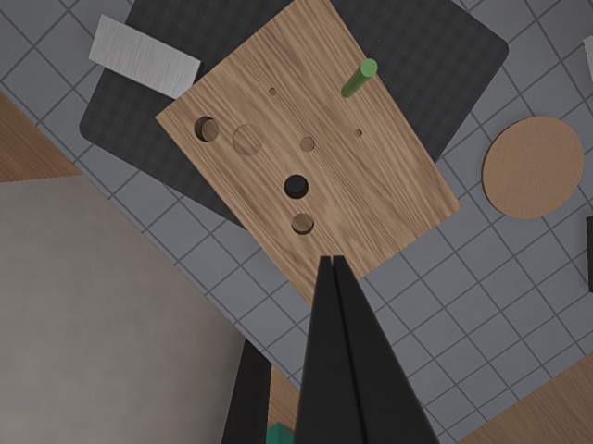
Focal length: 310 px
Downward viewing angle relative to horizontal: 78°
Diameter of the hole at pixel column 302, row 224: 2 centimetres
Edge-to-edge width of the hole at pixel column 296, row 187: 2 centimetres
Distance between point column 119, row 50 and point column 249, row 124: 14 centimetres
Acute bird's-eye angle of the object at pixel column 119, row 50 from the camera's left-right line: 24°
